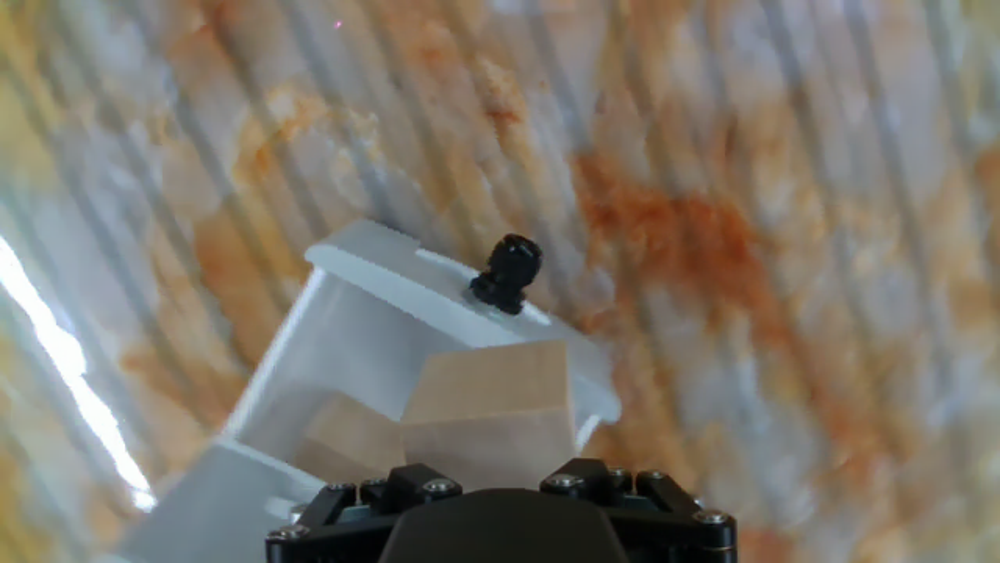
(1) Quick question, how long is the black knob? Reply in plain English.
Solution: About 3.6 cm.
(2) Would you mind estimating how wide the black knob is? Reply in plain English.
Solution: 2.4 cm or so.
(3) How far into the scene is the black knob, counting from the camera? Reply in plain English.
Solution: Roughly 34.0 cm.
